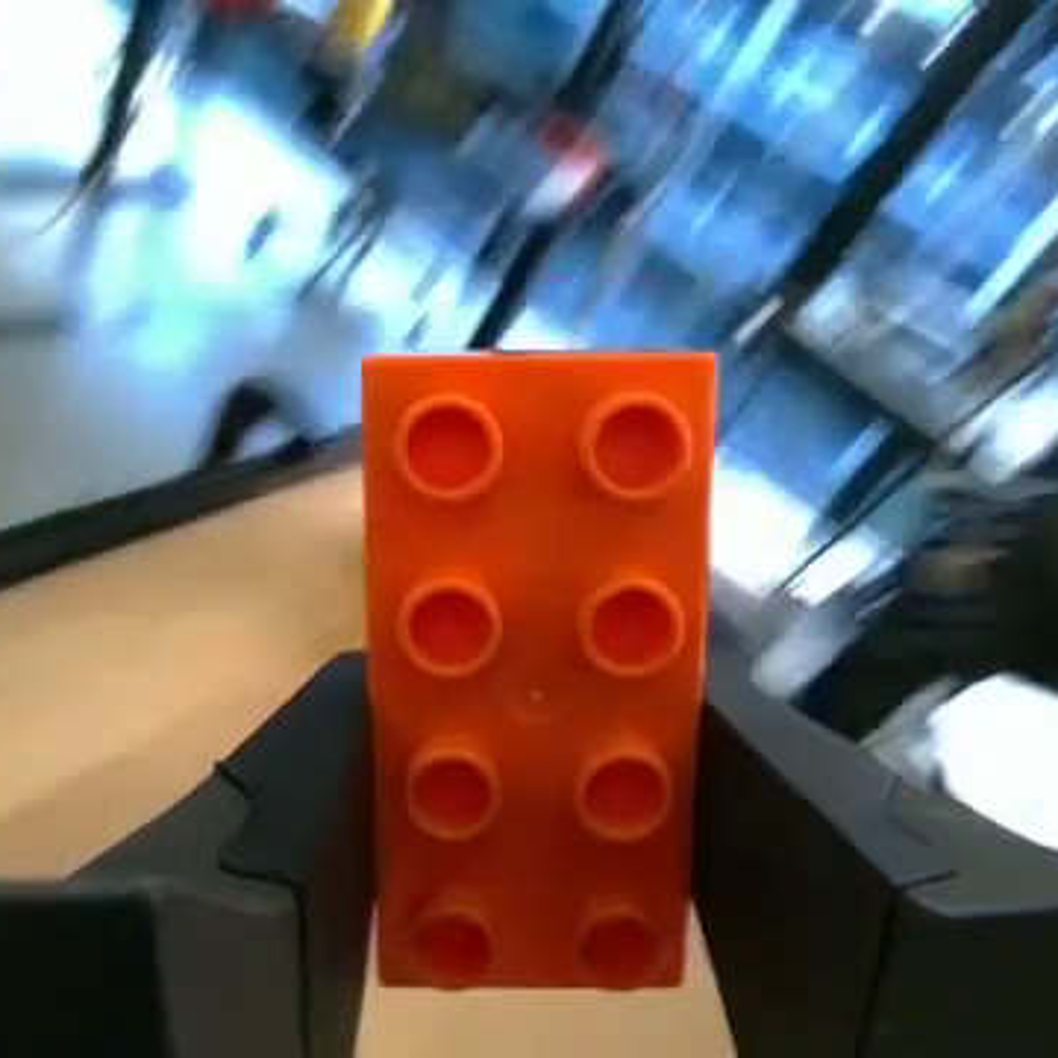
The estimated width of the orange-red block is 3.1 cm.
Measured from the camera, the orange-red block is 8.8 cm away.
